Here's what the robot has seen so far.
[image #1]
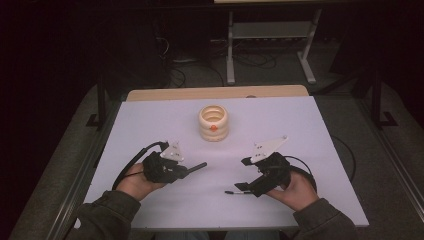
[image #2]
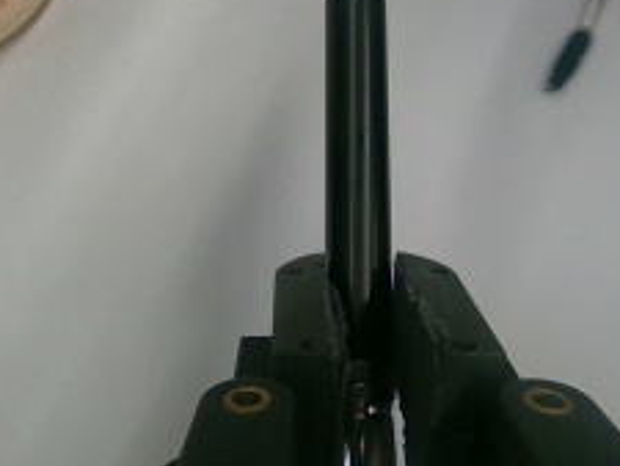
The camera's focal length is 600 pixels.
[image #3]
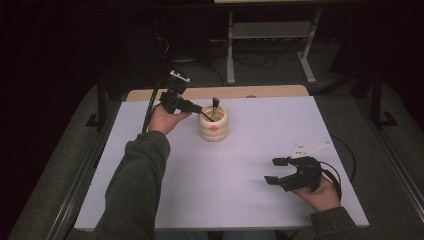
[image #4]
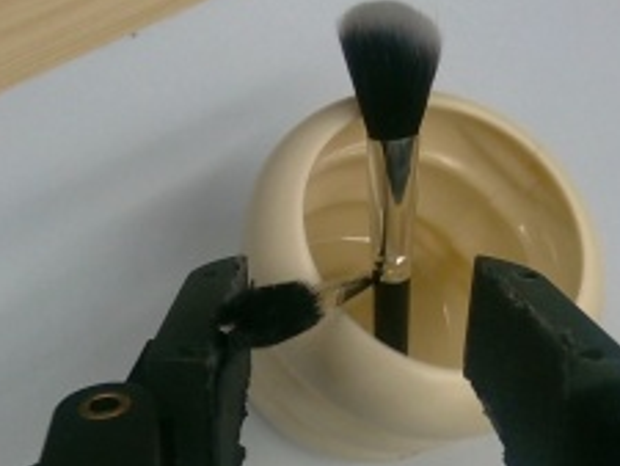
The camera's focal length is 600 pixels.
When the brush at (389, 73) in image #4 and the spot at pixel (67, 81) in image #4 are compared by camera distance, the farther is the spot at pixel (67, 81) in image #4.
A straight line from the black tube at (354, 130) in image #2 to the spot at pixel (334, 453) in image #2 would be 48 millimeters long.
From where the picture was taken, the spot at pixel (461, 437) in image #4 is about 151 millimeters away.
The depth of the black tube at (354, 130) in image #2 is 95 millimeters.
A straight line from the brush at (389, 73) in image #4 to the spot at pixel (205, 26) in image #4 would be 175 millimeters long.
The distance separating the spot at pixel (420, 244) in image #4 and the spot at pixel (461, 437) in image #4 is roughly 99 millimeters.
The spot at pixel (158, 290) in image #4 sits 236 millimeters from the camera.
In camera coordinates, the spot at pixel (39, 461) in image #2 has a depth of 177 millimeters.
